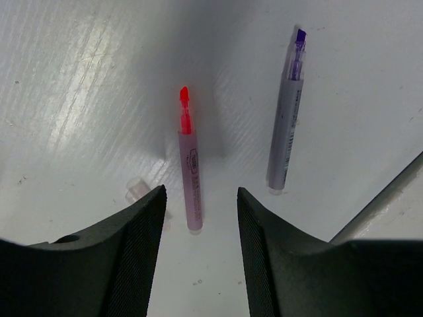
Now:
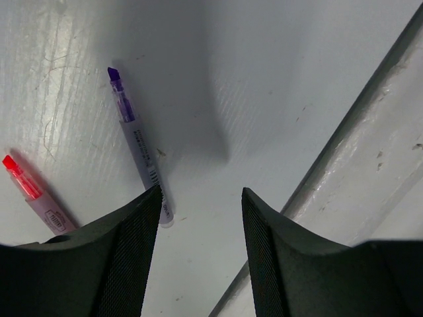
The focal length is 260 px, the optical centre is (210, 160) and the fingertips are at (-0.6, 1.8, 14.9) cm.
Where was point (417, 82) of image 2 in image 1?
out of view
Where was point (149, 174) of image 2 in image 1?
[290, 135]
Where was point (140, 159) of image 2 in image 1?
[290, 118]
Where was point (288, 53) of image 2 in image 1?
out of view
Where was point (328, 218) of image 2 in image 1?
[403, 224]
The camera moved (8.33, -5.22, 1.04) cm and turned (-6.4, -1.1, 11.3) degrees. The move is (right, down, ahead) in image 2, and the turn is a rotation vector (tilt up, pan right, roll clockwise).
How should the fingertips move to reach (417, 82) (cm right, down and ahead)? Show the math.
Same point in image 1: out of view, so can't triangulate
Estimated depth ~ 16.6 cm
Right of the camera ~ 13.4 cm
Down from the camera ~ -5.1 cm
From the fingertips = (right, down, depth) - fingertips = (13.4, -5.1, 16.6) - (-0.6, 1.8, 14.9) = (14.0, -6.9, 1.7) cm
Between the fingers? no
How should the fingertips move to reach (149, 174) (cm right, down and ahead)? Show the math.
Same point in image 1: (290, 135)
Lens distortion: small
With the camera's turn undone = (290, 135) rotated by (6.4, 1.1, -11.3) degrees = (288, 89)
Parallax in x = 288 - 149 = 139 px
Pixels from centre = 288 - 210 = 78 px
Depth = (focal length * move right - pixels from centre * move ahead) / parallax = (260 * 8.33 - 78 * 1.04) / 139 = (2165.8 - 81.12) / 139 = 2084.68 / 139 = 15.0 cm
Right of the camera = (x - centre x) * depth / focal length = (149 - 210) * 15.0 / 260 = -3.5 cm
Down from the camera = (y - centre y) * depth / focal length = (174 - 160) * 15.0 / 260 = 0.8 cm
From the fingertips = (right, down, depth) - fingertips = (-3.5, 0.8, 15.0) - (-0.6, 1.8, 14.9) = (-2.9, -1.0, 0.1) cm
Between the fingers? maybe
